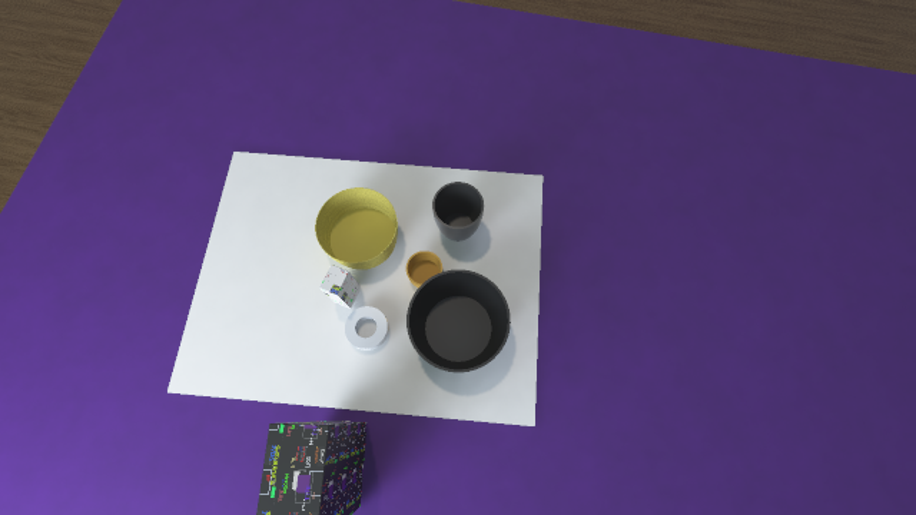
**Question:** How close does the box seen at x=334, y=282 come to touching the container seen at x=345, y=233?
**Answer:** about 1.5 centimeters

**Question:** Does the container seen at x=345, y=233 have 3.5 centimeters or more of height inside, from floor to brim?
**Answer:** yes

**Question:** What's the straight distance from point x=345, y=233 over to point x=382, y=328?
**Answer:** about 17.3 centimeters

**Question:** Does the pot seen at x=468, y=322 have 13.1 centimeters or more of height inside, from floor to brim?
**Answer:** no

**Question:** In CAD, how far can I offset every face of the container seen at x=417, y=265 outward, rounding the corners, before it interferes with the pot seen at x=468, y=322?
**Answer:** about 0.9 centimeters

